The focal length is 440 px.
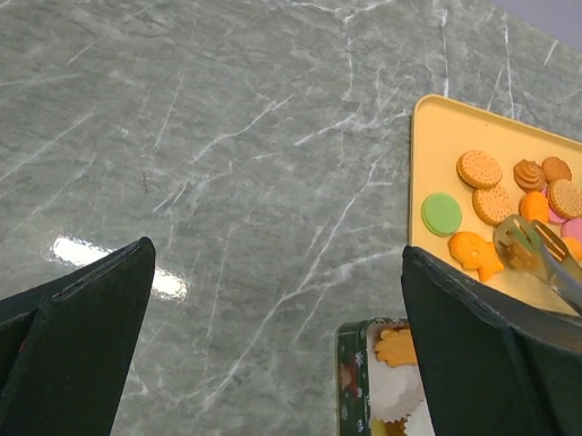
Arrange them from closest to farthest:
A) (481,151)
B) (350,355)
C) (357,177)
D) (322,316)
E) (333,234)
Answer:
(350,355) < (322,316) < (333,234) < (357,177) < (481,151)

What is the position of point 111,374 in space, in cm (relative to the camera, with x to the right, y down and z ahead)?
(-4.8, 4.1, 11.9)

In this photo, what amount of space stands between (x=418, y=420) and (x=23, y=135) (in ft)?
1.318

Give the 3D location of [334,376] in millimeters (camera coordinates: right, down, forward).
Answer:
(37, 135, 383)

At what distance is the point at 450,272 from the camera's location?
0.379 feet

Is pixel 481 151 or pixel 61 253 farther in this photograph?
pixel 481 151

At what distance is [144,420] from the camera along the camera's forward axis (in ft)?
1.081

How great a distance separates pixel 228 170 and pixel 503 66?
0.405m

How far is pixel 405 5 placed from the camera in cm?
54.4

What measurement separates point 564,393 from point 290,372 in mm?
330

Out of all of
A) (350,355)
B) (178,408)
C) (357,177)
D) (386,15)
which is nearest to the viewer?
(178,408)

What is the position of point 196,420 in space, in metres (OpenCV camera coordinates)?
(-0.072, 0.153, 0.340)

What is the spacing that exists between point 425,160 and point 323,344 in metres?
0.229

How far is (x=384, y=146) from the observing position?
0.469m

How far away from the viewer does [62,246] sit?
0.344 meters

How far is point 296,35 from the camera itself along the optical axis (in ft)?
1.559

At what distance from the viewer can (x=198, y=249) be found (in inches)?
14.85

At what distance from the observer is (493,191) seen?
1.575 feet

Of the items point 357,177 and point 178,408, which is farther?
point 357,177

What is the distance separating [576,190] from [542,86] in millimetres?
161

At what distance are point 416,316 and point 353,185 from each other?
0.318 meters

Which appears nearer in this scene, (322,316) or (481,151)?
(322,316)

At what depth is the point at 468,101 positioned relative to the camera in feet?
1.737
